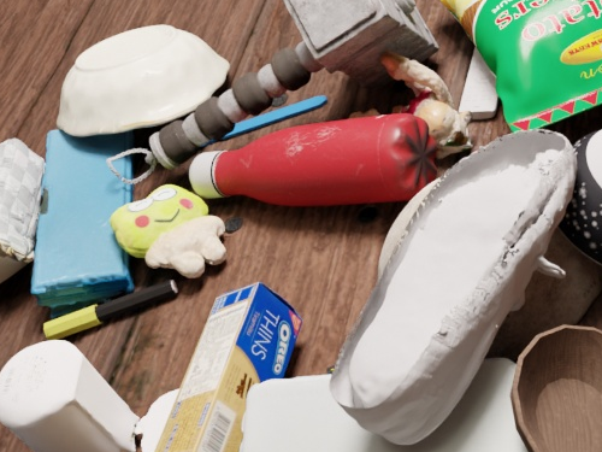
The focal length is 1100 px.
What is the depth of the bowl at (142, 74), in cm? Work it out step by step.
Edge pixels: (59, 95), (229, 62)
True size across the view ~ 18.1 cm
Apparent size = sqrt((229 - 59)**2 + (95 - 62)**2) = 173 px
Distance = focal length * true size / apparent size = 1100 * 18.1 / 173 = 115.1 cm
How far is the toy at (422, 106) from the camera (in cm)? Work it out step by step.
Edge pixels: (394, 53), (461, 153)
True size across the view ~ 10.6 cm
Apparent size = sqrt((461 - 394)**2 + (153 - 53)**2) = 120 px
Distance = focal length * true size / apparent size = 1100 * 10.6 / 120 = 97.2 cm
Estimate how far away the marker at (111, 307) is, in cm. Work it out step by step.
Edge pixels: (43, 333), (178, 286)
True size across the view ~ 12.7 cm
Apparent size = sqrt((178 - 43)**2 + (333 - 286)**2) = 143 px
Distance = focal length * true size / apparent size = 1100 * 12.7 / 143 = 97.7 cm
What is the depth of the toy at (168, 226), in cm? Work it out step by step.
Edge pixels: (110, 225), (226, 225)
True size across the view ~ 10.5 cm
Apparent size = 226 - 110 = 116 px
Distance = focal length * true size / apparent size = 1100 * 10.5 / 116 = 99.6 cm
